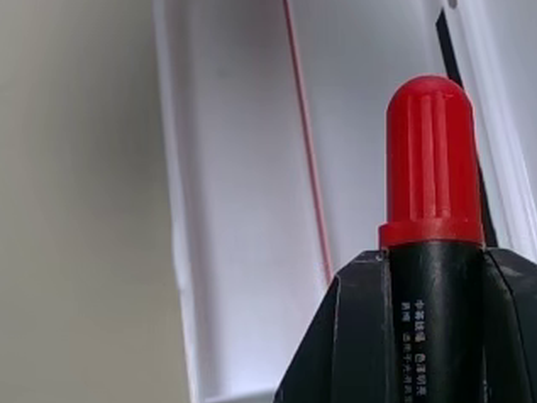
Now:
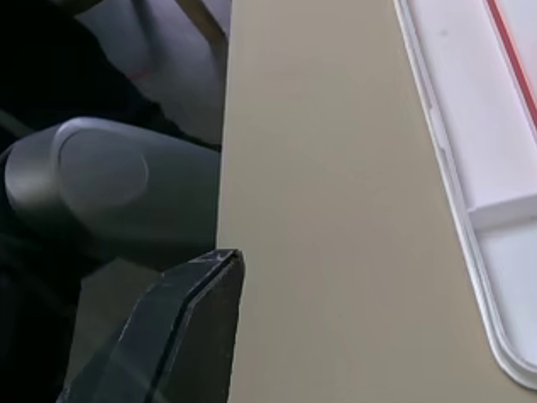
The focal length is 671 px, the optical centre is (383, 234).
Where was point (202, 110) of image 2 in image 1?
out of view
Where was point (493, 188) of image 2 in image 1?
[252, 361]
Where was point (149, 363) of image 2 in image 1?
on the gripper
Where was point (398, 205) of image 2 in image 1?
[114, 361]
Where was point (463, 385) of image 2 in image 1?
out of view
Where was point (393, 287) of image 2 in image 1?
out of view
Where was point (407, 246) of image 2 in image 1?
out of view
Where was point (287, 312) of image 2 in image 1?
out of view
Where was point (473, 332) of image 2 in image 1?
out of view
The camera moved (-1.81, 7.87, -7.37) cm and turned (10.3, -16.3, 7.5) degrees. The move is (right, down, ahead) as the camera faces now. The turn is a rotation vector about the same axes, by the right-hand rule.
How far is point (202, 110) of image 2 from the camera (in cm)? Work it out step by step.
Same point in image 1: out of view, so can't triangulate
Estimated depth ≈ 122.7 cm
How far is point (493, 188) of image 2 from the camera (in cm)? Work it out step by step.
Same point in image 1: (252, 361)
Lens distortion: small
Without the rotation = (252, 361) rotated by (-10.3, 16.3, -7.5) degrees = (470, 494)
Parallax in y = 494 - 188 = 306 px
Pixels from centre = 494 - 234 = 260 px
Depth = (focal length * move down - pixels from centre * move ahead) / parallax = (671 * 7.87 - 260 * (-7.37)) / 306 = (5280.77 - (-1916.2)) / 306 = 7196.97 / 306 = 23.5 cm
